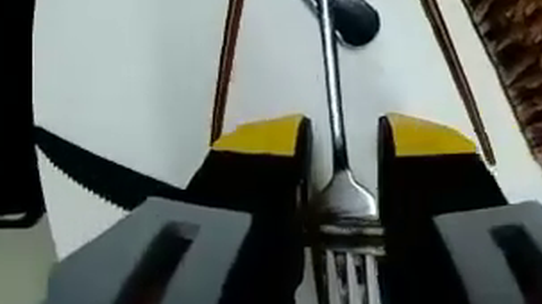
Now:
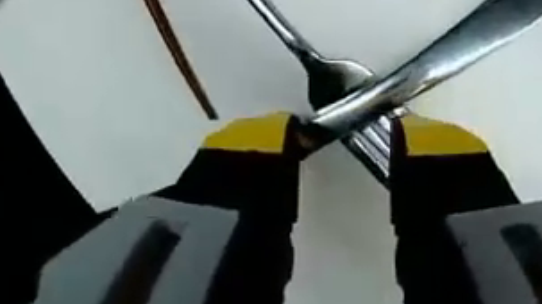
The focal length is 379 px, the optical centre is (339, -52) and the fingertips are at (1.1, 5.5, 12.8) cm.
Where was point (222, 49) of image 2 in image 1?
[269, 103]
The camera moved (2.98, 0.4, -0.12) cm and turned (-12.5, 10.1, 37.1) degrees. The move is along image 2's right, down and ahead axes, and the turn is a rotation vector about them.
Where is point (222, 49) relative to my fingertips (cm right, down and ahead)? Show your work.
Match in image 1: (269, 103)
Lens distortion: too large to triangulate
Estimated depth ≈ 14.3 cm
Right of the camera ≈ -4.7 cm
Down from the camera ≈ 4.0 cm
Offset = (right, down, depth) - fingertips = (-4.7, 4.0, 14.3) - (1.1, 5.5, 12.8) = (-5.8, -1.5, 1.5) cm
Is that point where the fingertips would close? no
